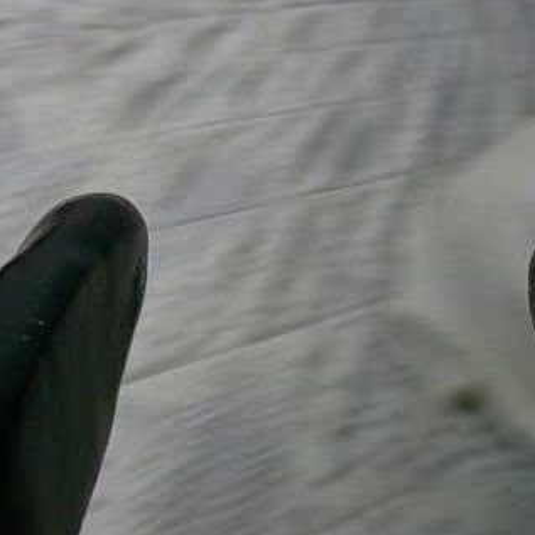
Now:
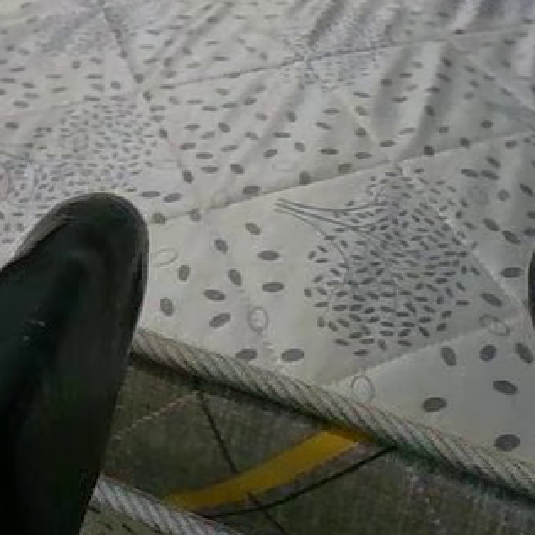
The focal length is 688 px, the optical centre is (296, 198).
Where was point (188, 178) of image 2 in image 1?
hidden
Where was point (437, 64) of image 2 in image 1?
[291, 231]
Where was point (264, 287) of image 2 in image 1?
hidden
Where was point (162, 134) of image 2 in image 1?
hidden
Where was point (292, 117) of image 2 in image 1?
hidden
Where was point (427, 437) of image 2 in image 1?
out of view
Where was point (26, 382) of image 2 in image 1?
on the gripper
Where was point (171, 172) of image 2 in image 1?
hidden
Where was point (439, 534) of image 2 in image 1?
out of view
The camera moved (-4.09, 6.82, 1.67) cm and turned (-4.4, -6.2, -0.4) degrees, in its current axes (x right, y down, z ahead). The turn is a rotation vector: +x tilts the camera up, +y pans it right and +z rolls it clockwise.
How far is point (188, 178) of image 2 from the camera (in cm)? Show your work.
In image 1: hidden, so can't triangulate
Estimated depth ≈ 33.2 cm
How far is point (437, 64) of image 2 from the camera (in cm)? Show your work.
In image 1: (291, 231)
Lens distortion: small
With the camera's turn undone = (291, 231) rotated by (4.4, 6.2, 0.4) degrees = (366, 178)
Parallax in y = 178 - 64 = 114 px
Pixels from centre = 178 - 198 = -20 px
Depth = (focal length · move down - pixels from centre · move ahead) / parallax = (688 · 6.82 - (-20) · 1.67) / 114 = (4692.16 - (-33.4)) / 114 = 4725.56 / 114 = 41.5 cm
